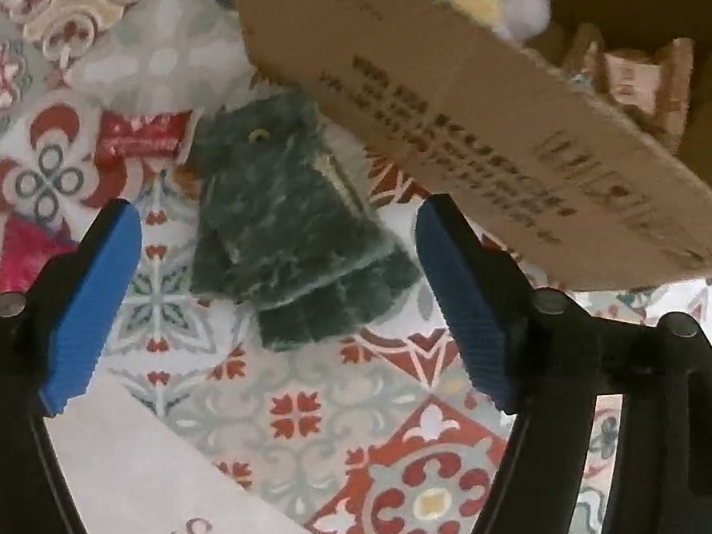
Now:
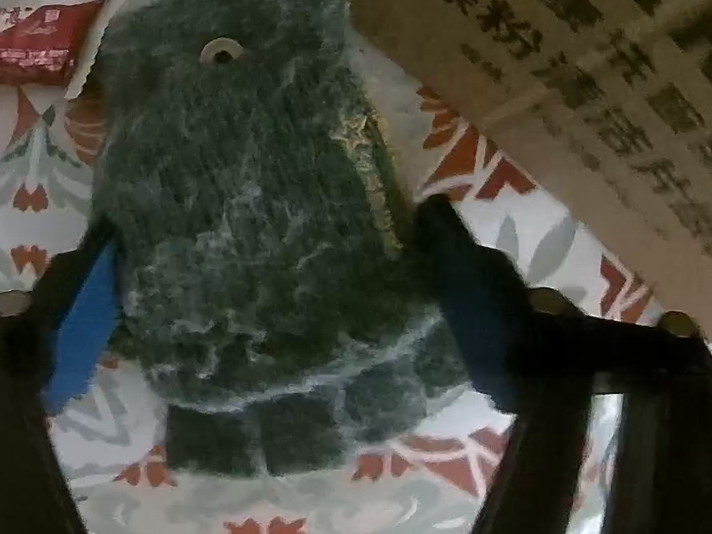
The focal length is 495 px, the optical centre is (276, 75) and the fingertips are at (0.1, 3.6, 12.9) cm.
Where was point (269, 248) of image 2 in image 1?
[293, 220]
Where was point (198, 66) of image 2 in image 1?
[249, 144]
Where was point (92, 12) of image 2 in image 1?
[186, 116]
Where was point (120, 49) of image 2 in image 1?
[208, 140]
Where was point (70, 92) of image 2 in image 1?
[179, 160]
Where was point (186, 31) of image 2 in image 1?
[241, 128]
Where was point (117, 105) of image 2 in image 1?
[209, 167]
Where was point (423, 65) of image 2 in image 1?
[362, 135]
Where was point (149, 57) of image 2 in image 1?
[224, 143]
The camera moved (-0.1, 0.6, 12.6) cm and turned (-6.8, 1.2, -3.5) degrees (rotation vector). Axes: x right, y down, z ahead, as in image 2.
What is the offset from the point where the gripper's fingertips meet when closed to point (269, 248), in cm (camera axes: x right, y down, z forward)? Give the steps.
In image 1: (293, 220)
Lens distortion: small
Corrected for the turn = (293, 220) rotated by (6.8, -1.2, 3.5) degrees = (275, 158)
Shift in y = 158 - 248 = -90 px
Pixels from centre = 158 - 75 = 83 px
Depth = (focal length * move down - pixels from centre * move ahead) / shift = (495 * 0.6 - 83 * 12.6) / (-90) = (297 - 1045.8) / (-90) = -748.8 / (-90) = 8.3 cm
Right of the camera: about -0.1 cm
Down from the camera: about 3.1 cm
Offset = (right, down, depth) - fingertips = (-0.1, 3.1, 8.3) - (0.1, 3.6, 12.9) = (-0.2, -0.5, -4.6) cm
Between the fingers? maybe
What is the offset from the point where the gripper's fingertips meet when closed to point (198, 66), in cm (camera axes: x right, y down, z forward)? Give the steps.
In image 1: (249, 144)
Lens distortion: small
Corrected for the turn = (249, 144) rotated by (6.8, -1.2, 3.5) degrees = (237, 83)
Shift in x = 237 - 198 = 39 px
Pixels from centre = 237 - 276 = -39 px
Depth = (focal length * move right - pixels from centre * move ahead) / shift = (495 * (-0.1) - (-39) * 12.6) / 39 = (-49.5 - (-491.4)) / 39 = 441.9 / 39 = 11.3 cm
Right of the camera = (x - centre x) * depth / focal length = (198 - 276) * 11.3 / 495 = -1.8 cm
Down from the camera = (y - centre y) * depth / focal length = (66 - 75) * 11.3 / 495 = -0.2 cm
Offset = (right, down, depth) - fingertips = (-1.8, -0.2, 11.3) - (0.1, 3.6, 12.9) = (-1.9, -3.8, -1.6) cm
Between the fingers? no
